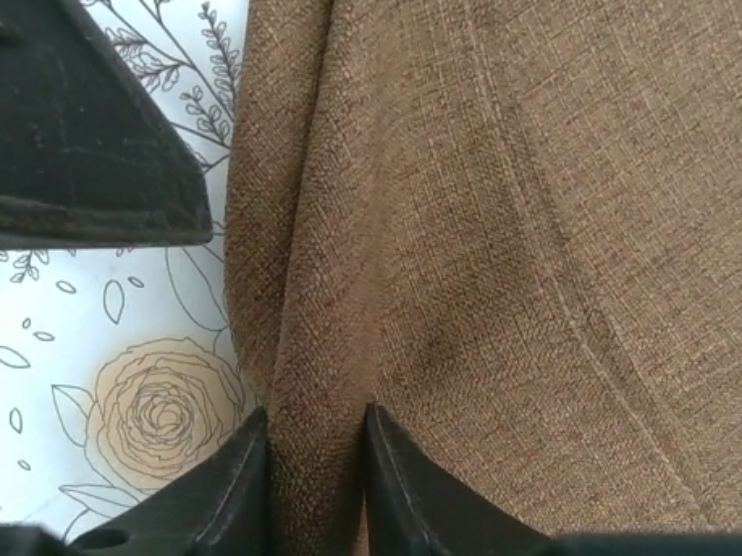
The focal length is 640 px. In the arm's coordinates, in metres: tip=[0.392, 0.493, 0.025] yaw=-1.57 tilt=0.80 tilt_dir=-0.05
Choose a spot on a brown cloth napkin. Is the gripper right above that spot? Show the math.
Brown cloth napkin: at (535, 186)
Going straight down, the gripper lands at: (319, 421)
Error right in the picture ≈ 0.049 m
Error up in the picture ≈ 0.055 m
Picture right, in the arm's axes = (cos(yaw), sin(yaw)) = (cos(-1.57), sin(-1.57)) = (0.001, -1.000)
Picture up, in the arm's axes = (-sin(yaw), cos(yaw)) = (1.000, 0.001)
Move = error right × picture right + error up × picture up = 0.049 × (0.001, -1.000) + 0.055 × (1.000, 0.001) = (0.055, -0.049) m
New position = tip + move = (0.392, 0.493) + (0.055, -0.049) = (0.447, 0.444) m
Length of the move = √(0.055² + (-0.049)²) = 0.074 m
Lined up (within 0.02 m)? 0.074 ≥ 0.02, so no
